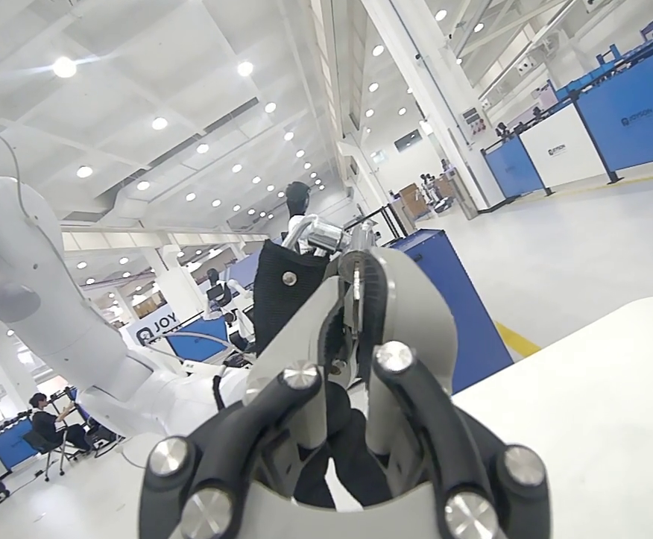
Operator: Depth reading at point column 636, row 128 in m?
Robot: 3.27 metres
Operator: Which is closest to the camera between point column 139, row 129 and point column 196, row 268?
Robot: point column 139, row 129
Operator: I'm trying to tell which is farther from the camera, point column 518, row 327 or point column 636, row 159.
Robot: point column 636, row 159
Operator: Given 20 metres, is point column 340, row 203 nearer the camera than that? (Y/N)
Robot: Y
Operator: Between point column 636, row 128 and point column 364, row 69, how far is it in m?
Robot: 3.87 metres
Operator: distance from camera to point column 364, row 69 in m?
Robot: 5.72 metres
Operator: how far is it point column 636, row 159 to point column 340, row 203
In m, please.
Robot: 3.97 metres
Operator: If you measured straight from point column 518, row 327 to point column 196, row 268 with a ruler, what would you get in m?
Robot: 5.25 metres
